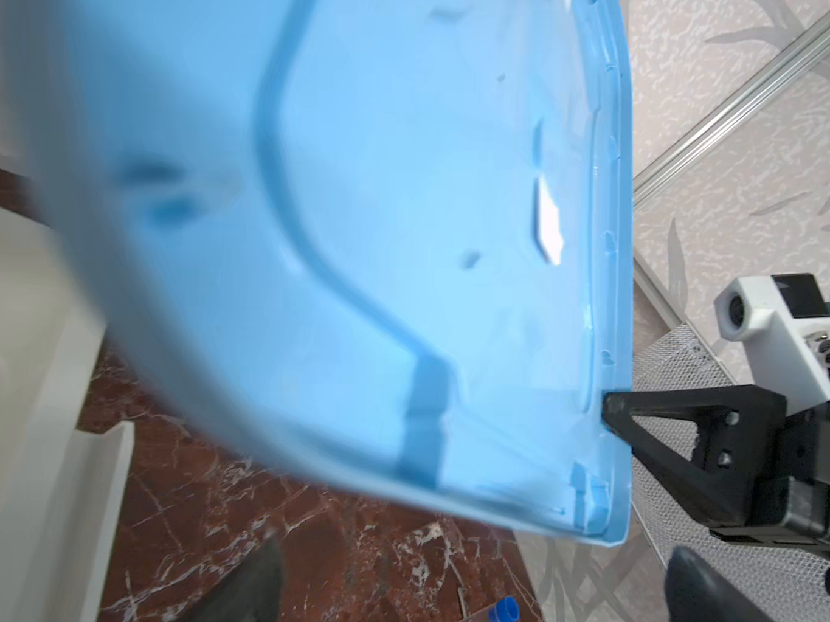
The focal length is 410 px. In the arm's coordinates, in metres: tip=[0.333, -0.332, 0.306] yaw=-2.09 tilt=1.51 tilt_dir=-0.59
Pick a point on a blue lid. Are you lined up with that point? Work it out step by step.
Blue lid: pixel (329, 162)
Where the gripper would land if it went straight down: below the picture
Gap right in the picture ~ -0.074 m
Gap up in the picture ~ 0.005 m
Picture right, in the arm's axes = (cos(yaw), sin(yaw)) = (cos(-2.09), sin(-2.09)) = (-0.496, -0.868)
Picture up, in the arm's axes = (-sin(yaw), cos(yaw)) = (0.868, -0.496)
Move = gap right * picture right + gap up * picture up = -0.074 * (-0.496, -0.868) + 0.005 * (0.868, -0.496) = (0.041, 0.062) m
New position = tip + move = (0.333, -0.332) + (0.041, 0.062) = (0.374, -0.270) m
Length of the move = sqrt(0.041**2 + 0.062**2) = 0.074 m
Lined up (within 0.02 m)? 0.074 >= 0.02, so no
